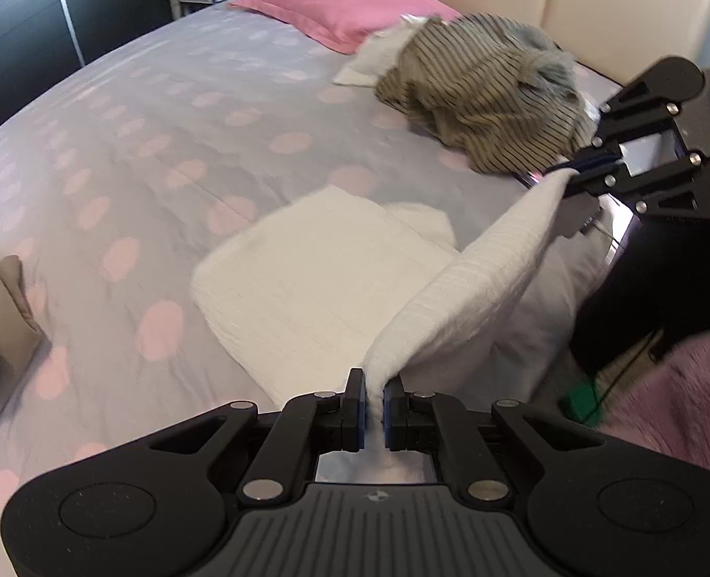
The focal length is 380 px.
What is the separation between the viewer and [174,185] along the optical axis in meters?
0.552

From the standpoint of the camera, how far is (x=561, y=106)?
505 millimetres

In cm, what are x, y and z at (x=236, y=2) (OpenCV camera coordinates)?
(-47.8, -110.1, 113.2)

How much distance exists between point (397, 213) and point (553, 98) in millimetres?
326

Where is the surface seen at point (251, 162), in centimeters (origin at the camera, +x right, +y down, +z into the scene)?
(-16.6, -20.1, 57.7)

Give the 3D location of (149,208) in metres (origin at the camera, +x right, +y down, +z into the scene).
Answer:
(-0.318, -0.122, 0.523)

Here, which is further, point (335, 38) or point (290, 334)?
point (335, 38)

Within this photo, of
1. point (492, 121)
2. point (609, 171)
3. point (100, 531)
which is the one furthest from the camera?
point (492, 121)

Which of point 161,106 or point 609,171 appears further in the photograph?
point 161,106

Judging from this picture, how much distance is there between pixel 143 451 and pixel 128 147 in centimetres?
77.0

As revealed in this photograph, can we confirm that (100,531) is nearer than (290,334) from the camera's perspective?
Yes

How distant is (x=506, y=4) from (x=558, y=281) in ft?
3.397

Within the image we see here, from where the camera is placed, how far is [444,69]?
20.29 inches

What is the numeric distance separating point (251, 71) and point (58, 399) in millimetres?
798

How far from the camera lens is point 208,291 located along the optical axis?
426 mm

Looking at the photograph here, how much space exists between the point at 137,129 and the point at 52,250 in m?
0.337

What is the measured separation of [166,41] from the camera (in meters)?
1.046

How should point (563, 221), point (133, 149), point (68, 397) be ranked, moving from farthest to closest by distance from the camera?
point (133, 149), point (68, 397), point (563, 221)

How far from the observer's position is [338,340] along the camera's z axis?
1.252 ft

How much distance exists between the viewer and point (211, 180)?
553 millimetres

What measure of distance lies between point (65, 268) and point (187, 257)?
0.224 metres

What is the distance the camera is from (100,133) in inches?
27.07

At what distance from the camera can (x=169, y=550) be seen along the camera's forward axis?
0.043 metres
